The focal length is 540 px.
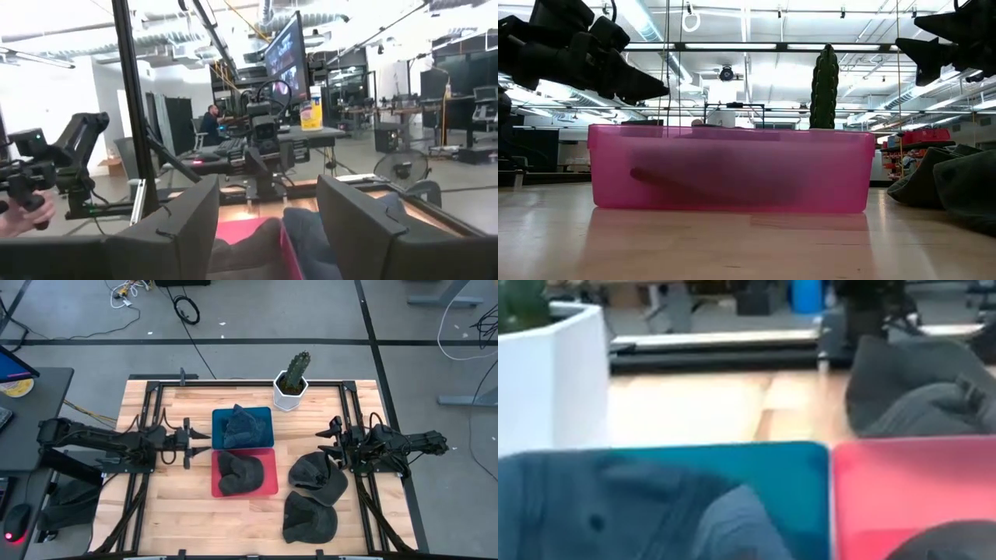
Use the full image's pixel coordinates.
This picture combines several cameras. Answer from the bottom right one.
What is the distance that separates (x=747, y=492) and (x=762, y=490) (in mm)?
121

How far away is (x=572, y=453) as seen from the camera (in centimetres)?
26.3

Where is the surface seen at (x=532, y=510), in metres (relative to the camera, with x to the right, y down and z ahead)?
(-0.093, 0.040, 0.242)

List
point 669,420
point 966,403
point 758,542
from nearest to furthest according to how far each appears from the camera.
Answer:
point 758,542, point 966,403, point 669,420

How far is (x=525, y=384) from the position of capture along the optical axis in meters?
0.420

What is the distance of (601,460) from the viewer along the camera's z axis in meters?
0.271

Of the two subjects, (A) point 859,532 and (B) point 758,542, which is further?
(A) point 859,532

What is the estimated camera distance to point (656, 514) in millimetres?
273

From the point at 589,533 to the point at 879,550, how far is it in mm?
195

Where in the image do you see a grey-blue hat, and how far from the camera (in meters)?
(590, 542), 0.256 meters

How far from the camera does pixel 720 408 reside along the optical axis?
0.625 m

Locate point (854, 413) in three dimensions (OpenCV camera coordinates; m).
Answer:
(0.106, -0.006, 0.531)

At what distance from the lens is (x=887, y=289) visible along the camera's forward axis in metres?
0.659

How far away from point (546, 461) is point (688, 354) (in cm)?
53.5

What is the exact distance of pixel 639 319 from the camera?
309.9 cm

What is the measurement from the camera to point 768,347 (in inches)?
29.93

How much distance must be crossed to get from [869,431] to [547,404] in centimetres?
26.8

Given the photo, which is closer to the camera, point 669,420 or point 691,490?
point 691,490
